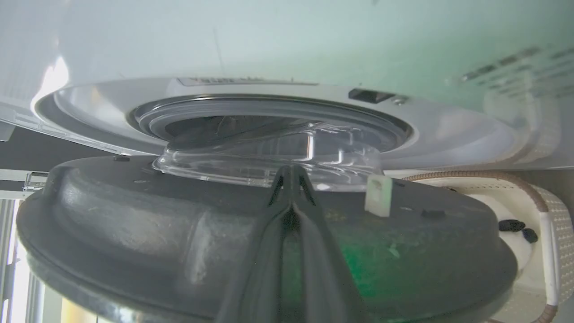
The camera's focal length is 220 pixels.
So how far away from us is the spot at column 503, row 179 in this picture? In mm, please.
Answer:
318 millimeters
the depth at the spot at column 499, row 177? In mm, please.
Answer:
320 millimeters
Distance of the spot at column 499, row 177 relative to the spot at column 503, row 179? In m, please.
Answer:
0.006 meters
